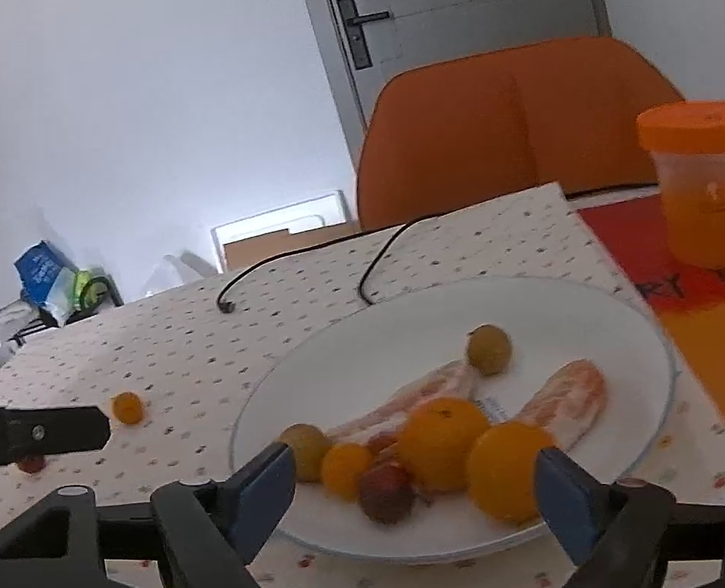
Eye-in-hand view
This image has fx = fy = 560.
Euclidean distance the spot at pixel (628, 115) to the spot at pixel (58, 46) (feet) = 6
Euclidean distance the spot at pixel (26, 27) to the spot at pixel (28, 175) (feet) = 2
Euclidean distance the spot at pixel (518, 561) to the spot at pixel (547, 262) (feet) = 1
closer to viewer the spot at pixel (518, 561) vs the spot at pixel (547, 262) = spot at pixel (518, 561)
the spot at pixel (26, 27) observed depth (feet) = 5
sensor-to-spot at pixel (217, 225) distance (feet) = 6
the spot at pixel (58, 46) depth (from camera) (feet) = 5
